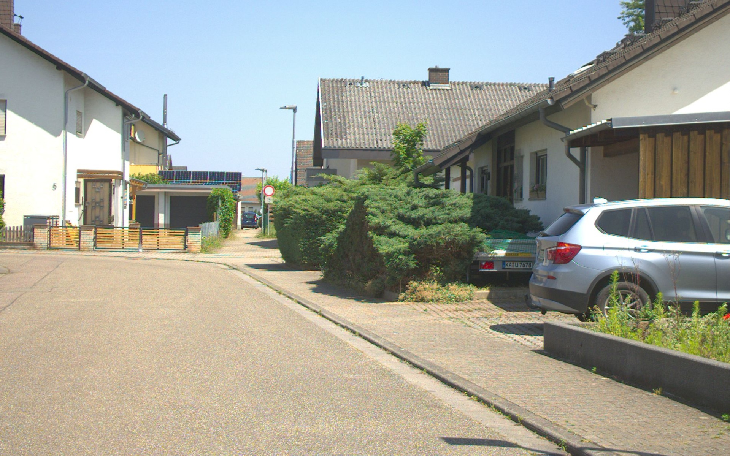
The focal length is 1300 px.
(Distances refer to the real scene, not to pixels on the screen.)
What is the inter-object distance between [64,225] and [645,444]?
38779 millimetres

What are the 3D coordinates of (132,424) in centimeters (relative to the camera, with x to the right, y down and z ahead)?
(-164, 143, 931)

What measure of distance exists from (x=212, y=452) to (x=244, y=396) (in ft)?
8.43

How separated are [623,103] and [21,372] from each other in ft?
42.7

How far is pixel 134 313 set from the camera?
18.9m

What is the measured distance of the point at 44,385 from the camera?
11401 mm

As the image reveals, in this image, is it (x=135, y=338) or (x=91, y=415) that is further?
(x=135, y=338)

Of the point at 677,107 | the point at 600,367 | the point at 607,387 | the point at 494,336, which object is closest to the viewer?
the point at 607,387

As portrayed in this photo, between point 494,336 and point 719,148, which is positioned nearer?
point 494,336

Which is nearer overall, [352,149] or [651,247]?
[651,247]

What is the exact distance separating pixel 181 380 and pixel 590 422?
376 cm

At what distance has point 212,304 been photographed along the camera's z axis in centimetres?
2126

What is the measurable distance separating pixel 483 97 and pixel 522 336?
3953cm

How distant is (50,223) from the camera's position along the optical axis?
45.5m

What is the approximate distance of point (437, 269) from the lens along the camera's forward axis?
24.3 meters

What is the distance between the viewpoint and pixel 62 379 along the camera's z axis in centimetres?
1162

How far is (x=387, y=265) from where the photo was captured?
23450mm

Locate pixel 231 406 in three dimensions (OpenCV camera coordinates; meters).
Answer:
(-1.03, 1.42, 10.21)

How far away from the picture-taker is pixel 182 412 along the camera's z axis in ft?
32.2

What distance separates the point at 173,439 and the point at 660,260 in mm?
8544

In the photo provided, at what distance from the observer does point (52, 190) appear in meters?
48.5

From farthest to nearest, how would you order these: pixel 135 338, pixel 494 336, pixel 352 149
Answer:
pixel 352 149 > pixel 494 336 > pixel 135 338

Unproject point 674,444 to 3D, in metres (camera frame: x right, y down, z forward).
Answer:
(2.14, 1.51, 8.93)
